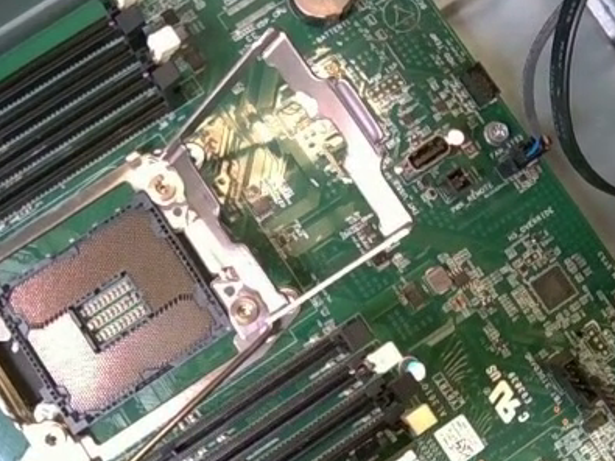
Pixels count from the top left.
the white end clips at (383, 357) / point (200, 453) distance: 6.5 cm
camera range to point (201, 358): 18.9 cm
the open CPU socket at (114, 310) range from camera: 19.0 cm
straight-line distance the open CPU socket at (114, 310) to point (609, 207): 17.3 cm
